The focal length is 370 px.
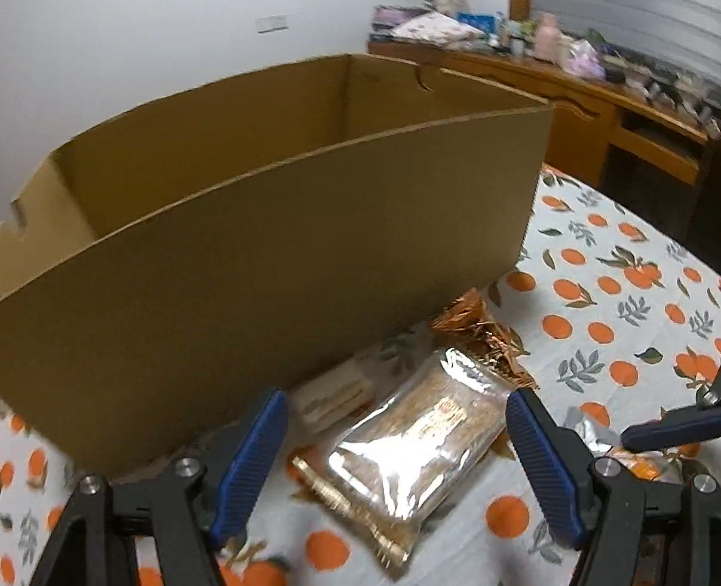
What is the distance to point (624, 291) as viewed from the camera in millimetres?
222

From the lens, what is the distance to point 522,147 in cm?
16.6

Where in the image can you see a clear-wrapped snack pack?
[420,449]

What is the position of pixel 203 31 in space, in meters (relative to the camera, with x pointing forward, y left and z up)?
(1.368, 0.826, 1.293)

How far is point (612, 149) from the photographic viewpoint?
3.320 feet

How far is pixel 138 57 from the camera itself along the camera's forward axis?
1268mm

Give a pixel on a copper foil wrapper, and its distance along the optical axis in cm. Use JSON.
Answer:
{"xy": [476, 333], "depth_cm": 18.7}

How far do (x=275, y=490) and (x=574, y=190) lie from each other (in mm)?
373

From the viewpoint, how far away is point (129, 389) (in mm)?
125

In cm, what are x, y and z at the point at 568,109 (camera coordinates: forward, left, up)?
(105.7, -73.7, 67.6)

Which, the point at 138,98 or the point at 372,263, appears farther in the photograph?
the point at 138,98

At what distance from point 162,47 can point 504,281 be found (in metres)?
1.941

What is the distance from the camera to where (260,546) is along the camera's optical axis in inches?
5.12

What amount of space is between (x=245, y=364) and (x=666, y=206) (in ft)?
4.898

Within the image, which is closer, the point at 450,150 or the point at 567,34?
the point at 450,150

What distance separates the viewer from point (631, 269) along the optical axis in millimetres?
239

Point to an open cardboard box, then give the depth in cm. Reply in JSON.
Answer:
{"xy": [258, 234], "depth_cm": 11.9}

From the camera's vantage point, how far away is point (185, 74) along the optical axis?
1472 millimetres

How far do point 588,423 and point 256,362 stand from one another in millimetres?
168

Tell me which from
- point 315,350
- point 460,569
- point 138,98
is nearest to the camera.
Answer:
point 460,569
